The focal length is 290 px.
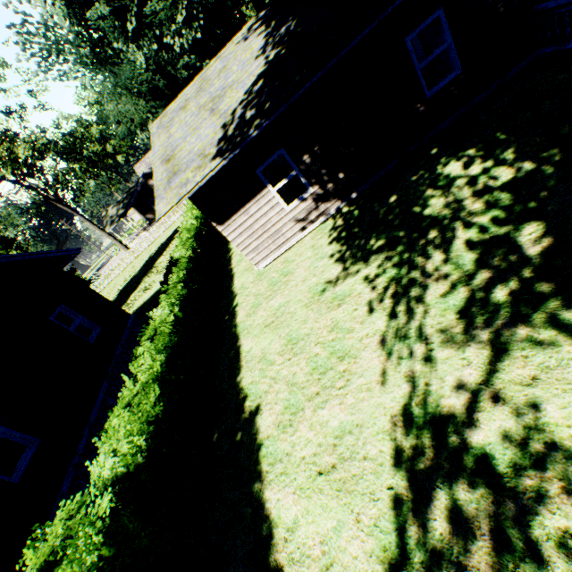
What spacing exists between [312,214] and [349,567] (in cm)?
828

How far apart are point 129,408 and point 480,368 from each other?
6.44 m

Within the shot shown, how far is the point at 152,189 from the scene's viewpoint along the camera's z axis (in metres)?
42.1

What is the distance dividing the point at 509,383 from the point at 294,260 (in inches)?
256

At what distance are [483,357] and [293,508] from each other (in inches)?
136

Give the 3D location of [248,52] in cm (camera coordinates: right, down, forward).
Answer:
(-123, -757, 927)

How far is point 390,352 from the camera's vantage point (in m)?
4.83

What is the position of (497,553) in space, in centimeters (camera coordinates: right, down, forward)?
(200, 254, 271)

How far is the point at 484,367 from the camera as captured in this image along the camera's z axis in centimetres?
379

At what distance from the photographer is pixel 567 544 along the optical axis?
8.20 ft

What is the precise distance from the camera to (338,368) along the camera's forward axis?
5.29 m

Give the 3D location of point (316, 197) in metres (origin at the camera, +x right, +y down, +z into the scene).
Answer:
(0.98, -2.83, 9.12)

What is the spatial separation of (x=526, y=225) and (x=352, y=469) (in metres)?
4.78

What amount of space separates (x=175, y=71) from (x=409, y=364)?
44844 millimetres

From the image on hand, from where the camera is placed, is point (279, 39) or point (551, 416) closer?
point (551, 416)

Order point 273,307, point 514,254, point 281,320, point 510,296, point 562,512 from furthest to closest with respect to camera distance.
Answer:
point 273,307 > point 281,320 > point 514,254 > point 510,296 > point 562,512

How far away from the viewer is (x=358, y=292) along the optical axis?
6281 millimetres

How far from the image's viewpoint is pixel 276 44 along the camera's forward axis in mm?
8234

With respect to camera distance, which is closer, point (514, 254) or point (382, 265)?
point (514, 254)

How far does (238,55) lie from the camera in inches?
380

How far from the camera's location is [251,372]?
6.84m

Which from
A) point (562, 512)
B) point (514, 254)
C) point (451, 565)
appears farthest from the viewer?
point (514, 254)
